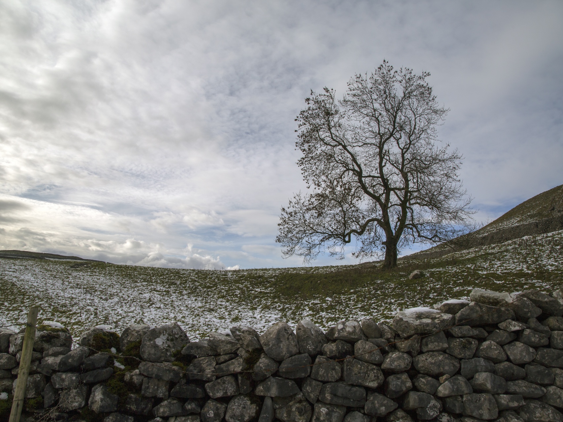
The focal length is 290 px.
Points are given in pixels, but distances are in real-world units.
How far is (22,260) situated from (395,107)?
99.7ft

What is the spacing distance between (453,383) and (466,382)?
216 millimetres

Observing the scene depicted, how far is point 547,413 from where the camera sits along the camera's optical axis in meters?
4.29

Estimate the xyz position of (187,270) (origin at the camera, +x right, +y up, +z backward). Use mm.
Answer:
(-6636, -4196, -20500)

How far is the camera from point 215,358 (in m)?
4.48

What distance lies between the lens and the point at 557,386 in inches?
174

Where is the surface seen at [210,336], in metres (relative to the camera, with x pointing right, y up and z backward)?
(-1.14, -2.00, -4.64)

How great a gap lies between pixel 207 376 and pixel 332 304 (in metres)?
7.18

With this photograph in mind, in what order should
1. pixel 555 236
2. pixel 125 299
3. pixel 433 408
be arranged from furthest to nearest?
pixel 555 236
pixel 125 299
pixel 433 408

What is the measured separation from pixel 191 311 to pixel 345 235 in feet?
27.7

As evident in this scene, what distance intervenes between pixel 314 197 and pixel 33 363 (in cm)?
1271

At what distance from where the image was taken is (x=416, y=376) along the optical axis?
4378mm

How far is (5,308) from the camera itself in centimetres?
1190

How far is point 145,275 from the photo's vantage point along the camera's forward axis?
18227 mm

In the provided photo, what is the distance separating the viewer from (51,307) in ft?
38.6

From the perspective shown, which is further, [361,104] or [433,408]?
[361,104]

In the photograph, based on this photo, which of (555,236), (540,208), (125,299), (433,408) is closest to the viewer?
(433,408)

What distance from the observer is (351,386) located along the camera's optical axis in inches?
167

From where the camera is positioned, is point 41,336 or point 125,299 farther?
point 125,299

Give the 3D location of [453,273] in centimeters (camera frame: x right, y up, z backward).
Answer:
(695, -253, -1221)

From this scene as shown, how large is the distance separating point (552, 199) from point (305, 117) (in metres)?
31.1

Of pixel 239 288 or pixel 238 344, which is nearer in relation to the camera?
pixel 238 344

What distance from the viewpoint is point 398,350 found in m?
4.43
